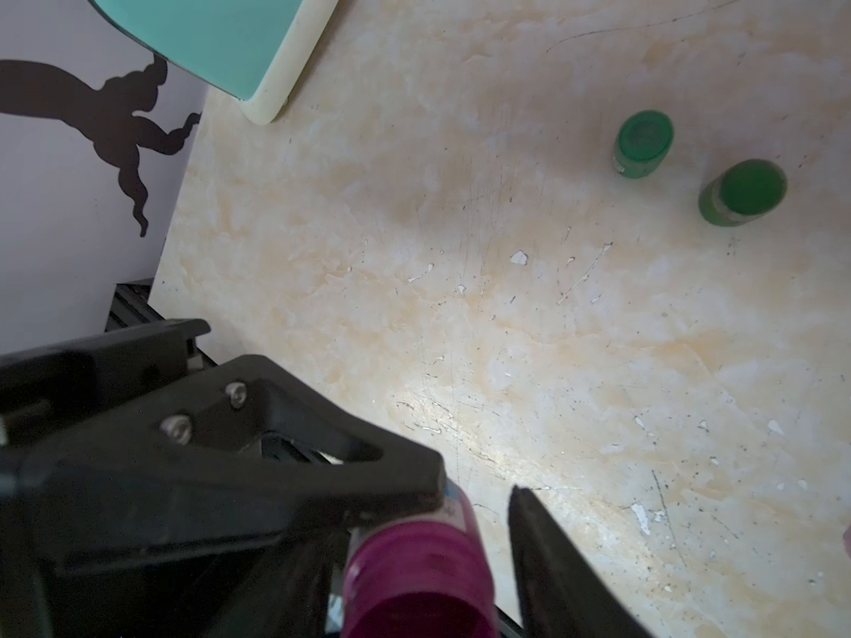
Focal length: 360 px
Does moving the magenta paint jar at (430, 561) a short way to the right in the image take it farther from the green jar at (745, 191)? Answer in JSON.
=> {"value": "no"}
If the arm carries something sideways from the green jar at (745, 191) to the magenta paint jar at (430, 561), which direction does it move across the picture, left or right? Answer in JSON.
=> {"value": "left"}
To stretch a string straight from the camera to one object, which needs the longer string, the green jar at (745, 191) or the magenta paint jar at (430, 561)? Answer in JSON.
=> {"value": "the green jar"}
